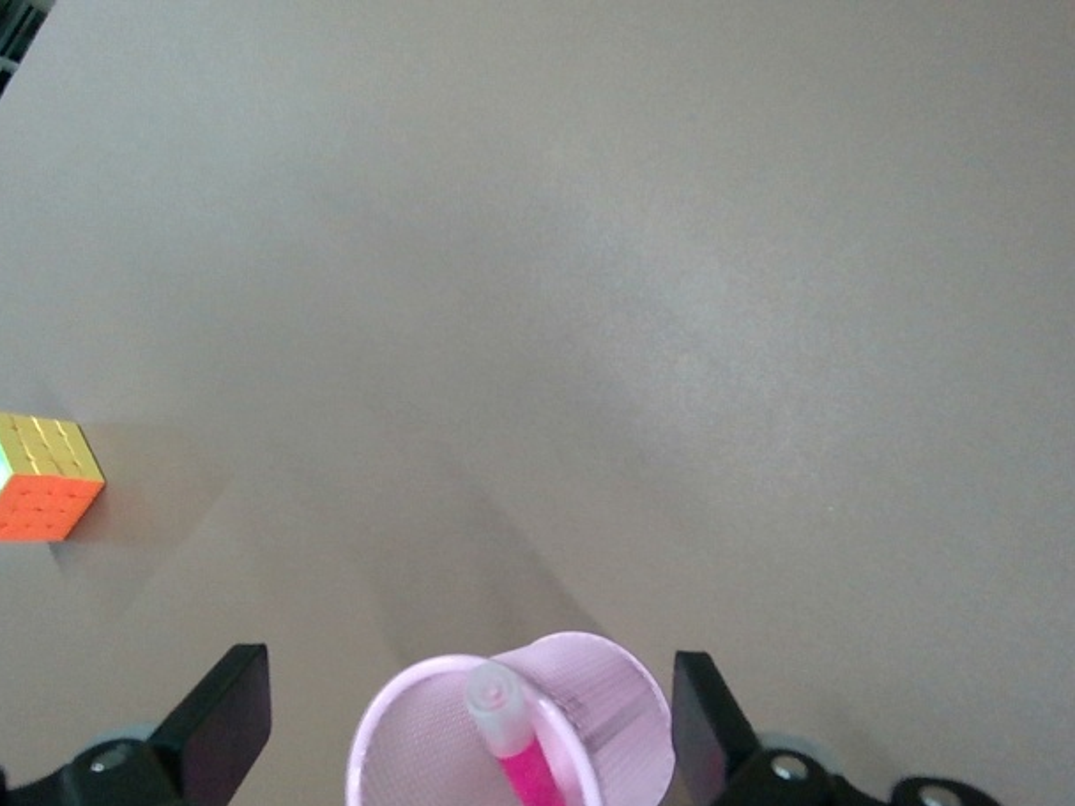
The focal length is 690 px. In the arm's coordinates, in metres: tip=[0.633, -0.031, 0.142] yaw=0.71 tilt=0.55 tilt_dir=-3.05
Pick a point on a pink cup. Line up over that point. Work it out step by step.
Pink cup: at (625, 699)
Spot straight below the gripper: (638, 644)
Error right in the image ~ 0.004 m
Error up in the image ~ -0.017 m
Image right, in the arm's axes = (cos(yaw), sin(yaw)) = (cos(0.71), sin(0.71)) = (0.758, 0.652)
Image up, in the arm's axes = (-sin(yaw), cos(yaw)) = (-0.652, 0.758)
Move = error right * image right + error up * image up = 0.004 * (0.758, 0.652) + (-0.017) * (-0.652, 0.758) = (0.014, -0.010) m
Target = tip + move = (0.633, -0.031) + (0.014, -0.010) = (0.647, -0.041) m
Distance to move = sqrt(0.014**2 + (-0.010)**2) = 0.017 m
Lined up before moving (within 0.02 m)? 0.017 < 0.02, so yes
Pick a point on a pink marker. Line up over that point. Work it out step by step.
Pink marker: at (522, 755)
Spot straight below the gripper: (638, 644)
Error right in the image ~ -0.017 m
Error up in the image ~ -0.029 m
Image right, in the arm's axes = (cos(yaw), sin(yaw)) = (cos(0.71), sin(0.71)) = (0.758, 0.652)
Image up, in the arm's axes = (-sin(yaw), cos(yaw)) = (-0.652, 0.758)
Move = error right * image right + error up * image up = -0.017 * (0.758, 0.652) + (-0.029) * (-0.652, 0.758) = (0.006, -0.033) m
Target = tip + move = (0.633, -0.031) + (0.006, -0.033) = (0.639, -0.064) m
Distance to move = sqrt(0.006**2 + (-0.033)**2) = 0.034 m
Lined up before moving (within 0.02 m)? 0.034 >= 0.02, so no
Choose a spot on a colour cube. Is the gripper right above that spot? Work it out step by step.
Colour cube: at (23, 472)
Spot straight below the gripper: (638, 644)
Error right in the image ~ -0.364 m
Error up in the image ~ 0.097 m
Image right, in the arm's axes = (cos(yaw), sin(yaw)) = (cos(0.71), sin(0.71)) = (0.758, 0.652)
Image up, in the arm's axes = (-sin(yaw), cos(yaw)) = (-0.652, 0.758)
Move = error right * image right + error up * image up = -0.364 * (0.758, 0.652) + 0.097 * (-0.652, 0.758) = (-0.339, -0.164) m
Target = tip + move = (0.633, -0.031) + (-0.339, -0.164) = (0.294, -0.195) m
Distance to move = sqrt((-0.339)**2 + (-0.164)**2) = 0.377 m
Lined up (within 0.02 m)? 0.377 >= 0.02, so no
